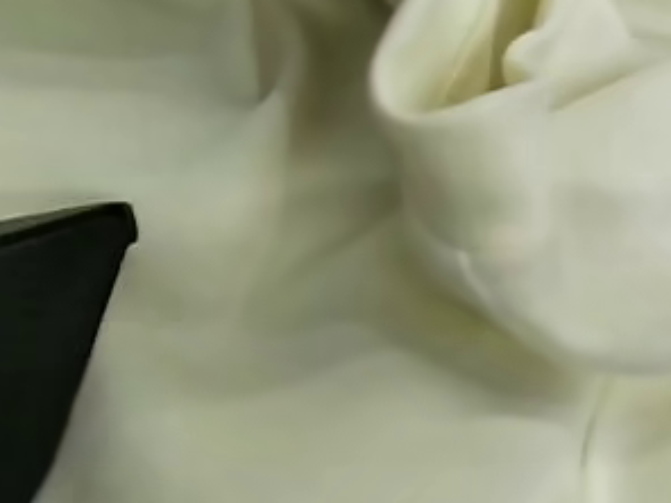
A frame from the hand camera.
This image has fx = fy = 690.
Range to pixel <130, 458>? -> Close to 0.107 m.
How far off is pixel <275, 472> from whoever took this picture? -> It's 0.112 m away.
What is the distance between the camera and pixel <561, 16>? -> The camera is 0.088 m from pixel <561, 16>.
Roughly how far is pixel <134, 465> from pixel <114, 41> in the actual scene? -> About 0.067 m apart.
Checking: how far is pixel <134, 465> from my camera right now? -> Roughly 0.107 m from the viewpoint.
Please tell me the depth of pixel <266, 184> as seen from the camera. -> Roughly 0.119 m from the viewpoint.
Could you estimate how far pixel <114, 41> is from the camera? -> About 0.121 m.
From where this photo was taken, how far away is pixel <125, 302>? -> Close to 0.113 m.
